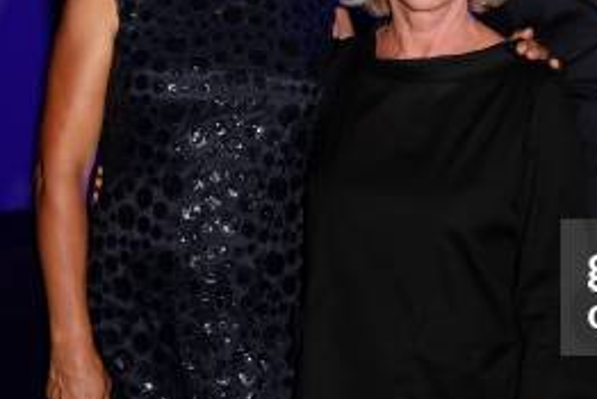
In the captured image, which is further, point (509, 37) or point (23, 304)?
point (23, 304)

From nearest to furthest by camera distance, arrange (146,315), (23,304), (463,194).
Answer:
(463,194) < (146,315) < (23,304)

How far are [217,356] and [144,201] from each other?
27 cm

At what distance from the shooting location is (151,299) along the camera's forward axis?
78.9 inches

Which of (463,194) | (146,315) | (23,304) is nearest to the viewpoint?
(463,194)

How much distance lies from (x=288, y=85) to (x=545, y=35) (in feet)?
1.46

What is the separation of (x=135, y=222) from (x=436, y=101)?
1.70 ft

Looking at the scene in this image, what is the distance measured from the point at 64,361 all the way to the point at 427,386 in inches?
23.1

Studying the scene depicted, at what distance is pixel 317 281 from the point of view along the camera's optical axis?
1800mm

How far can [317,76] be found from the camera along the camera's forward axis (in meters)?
1.98

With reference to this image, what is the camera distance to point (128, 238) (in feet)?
6.50

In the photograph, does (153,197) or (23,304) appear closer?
(153,197)

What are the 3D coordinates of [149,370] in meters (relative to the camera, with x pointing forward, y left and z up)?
(2.03, 0.23, -0.27)

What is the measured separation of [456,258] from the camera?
67.6 inches

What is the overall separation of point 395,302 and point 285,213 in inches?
12.3

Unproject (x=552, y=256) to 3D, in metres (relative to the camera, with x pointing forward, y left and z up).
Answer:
(1.71, -0.35, -0.08)

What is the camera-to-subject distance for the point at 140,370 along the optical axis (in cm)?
203

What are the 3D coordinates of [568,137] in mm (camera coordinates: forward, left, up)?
(1735, -381, 86)

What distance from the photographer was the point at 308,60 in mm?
1993

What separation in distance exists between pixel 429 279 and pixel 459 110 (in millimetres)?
244

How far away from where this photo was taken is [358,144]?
1.80m

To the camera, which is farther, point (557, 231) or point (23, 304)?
point (23, 304)

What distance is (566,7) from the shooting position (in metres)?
2.01
